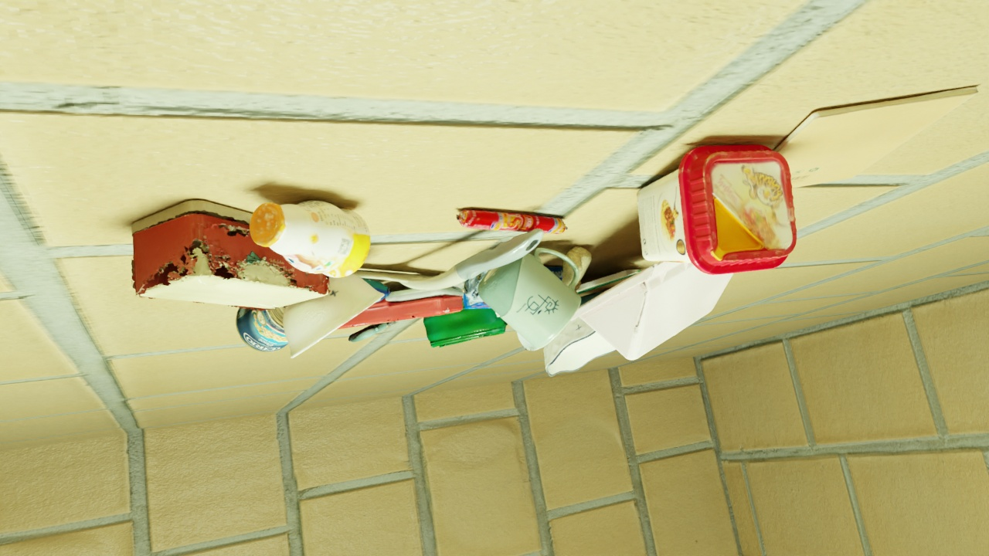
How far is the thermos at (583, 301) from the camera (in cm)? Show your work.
Edges: (521, 344), (605, 289)
True span across the line of sight ~ 17.3 cm
Span in the image = sqrt((605 - 521)**2 + (344 - 289)**2) = 100 px
Focal length ~ 710 px
Depth = focal length * true span / span in the image = 710 * 17.3 / 100 = 122.8 cm
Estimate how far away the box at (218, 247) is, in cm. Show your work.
Edges: (131, 262), (328, 281)
True span across the line of sight ~ 17.9 cm
Span in the image = sqrt((328 - 131)**2 + (281 - 262)**2) = 198 px
Depth = focal length * true span / span in the image = 710 * 17.9 / 198 = 64.2 cm
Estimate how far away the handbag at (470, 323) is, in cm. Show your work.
Edges: (427, 339), (504, 322)
True span across the line of sight ~ 13.1 cm
Span in the image = sqrt((504 - 427)**2 + (339 - 322)**2) = 79 px
Depth = focal length * true span / span in the image = 710 * 13.1 / 79 = 117.7 cm
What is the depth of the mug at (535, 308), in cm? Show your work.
Edges: (488, 272), (550, 342)
True span across the line of sight ~ 11.5 cm
Span in the image = sqrt((550 - 488)**2 + (342 - 272)**2) = 94 px
Depth = focal length * true span / span in the image = 710 * 11.5 / 94 = 86.9 cm
